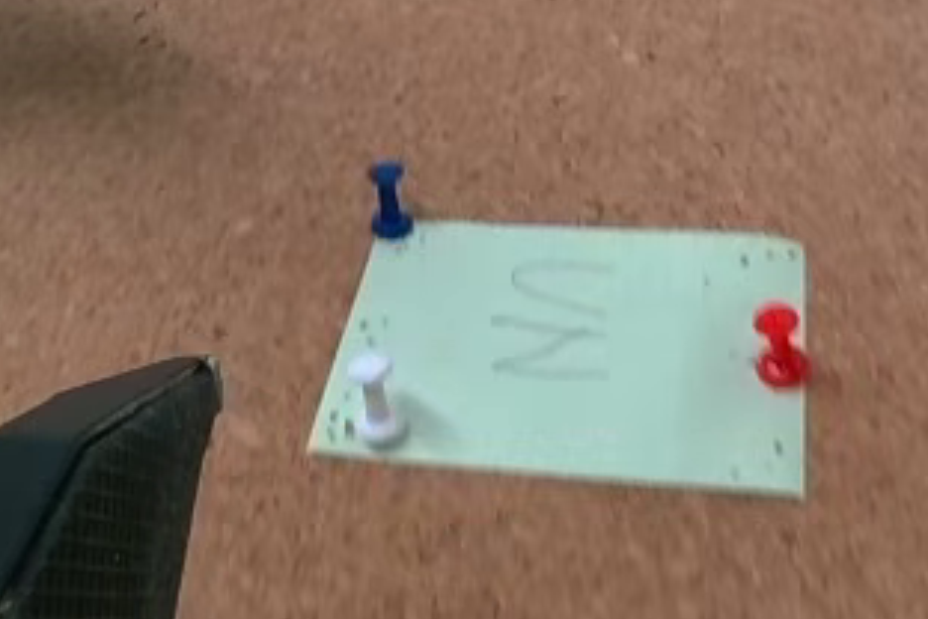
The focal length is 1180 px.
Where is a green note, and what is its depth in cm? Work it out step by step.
Pixel: (569, 352)
Endpoints: (346, 330), (752, 364)
Size in the image = √((752 - 346)² + (364 - 330)²) = 407 px
True size ≈ 6.6 cm
Depth = focal length · true size / size in the image = 1180 · 6.6 / 407 = 19.1 cm
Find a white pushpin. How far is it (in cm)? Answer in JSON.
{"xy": [379, 427], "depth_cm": 17.9}
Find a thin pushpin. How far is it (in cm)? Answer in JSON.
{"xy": [783, 367], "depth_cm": 18.2}
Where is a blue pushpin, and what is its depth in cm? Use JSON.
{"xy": [391, 224], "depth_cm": 20.9}
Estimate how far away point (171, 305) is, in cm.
20.4
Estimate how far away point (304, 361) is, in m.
0.19
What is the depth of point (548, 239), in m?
0.21
